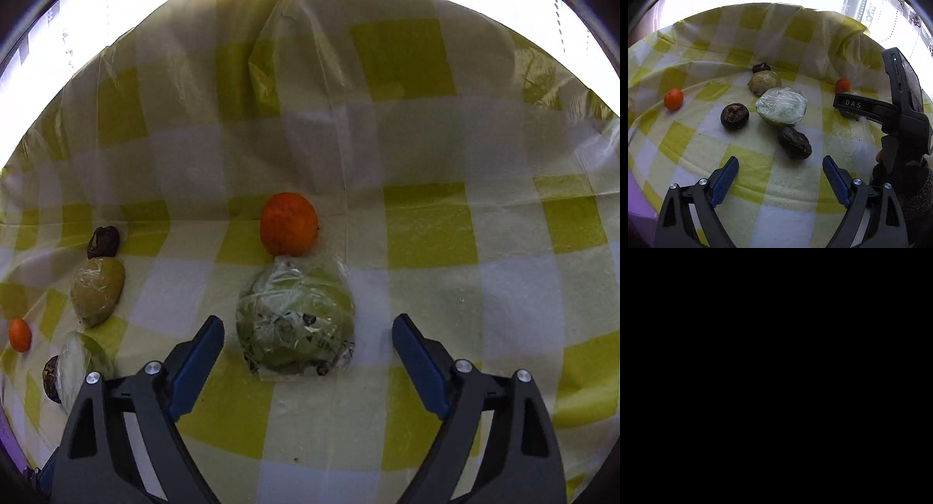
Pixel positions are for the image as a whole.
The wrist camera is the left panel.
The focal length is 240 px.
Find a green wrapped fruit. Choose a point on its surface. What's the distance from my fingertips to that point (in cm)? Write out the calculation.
Where the fingertips would meet: at (310, 321), depth ≈ 12.9 cm
Green wrapped fruit: at (294, 322), depth ≈ 9.3 cm
Ahead = object depth - fingertip depth = 9.3 - 12.9 = -3.6 cm
Right of the fingertips ≈ -0.7 cm
Down from the fingertips ≈ -1.0 cm
Distance = sqrt(ahead^2 + right^2 + down^2) = sqrt((-3.6)^2 + (-0.7)^2 + (-1.0)^2) = 3.8 cm
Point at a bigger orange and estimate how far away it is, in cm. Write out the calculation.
Position in the image: (288, 224)
Edges: (259, 224), (318, 224)
Size in pixels = 318 - 259 = 59 px
Actual size ≈ 3.3 cm
Distance from the camera = focal length * actual size / size in pixels = 240 * 3.3 / 59 = 13.4 cm
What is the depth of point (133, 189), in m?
0.156
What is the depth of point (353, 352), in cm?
11.3
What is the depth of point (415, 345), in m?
0.086
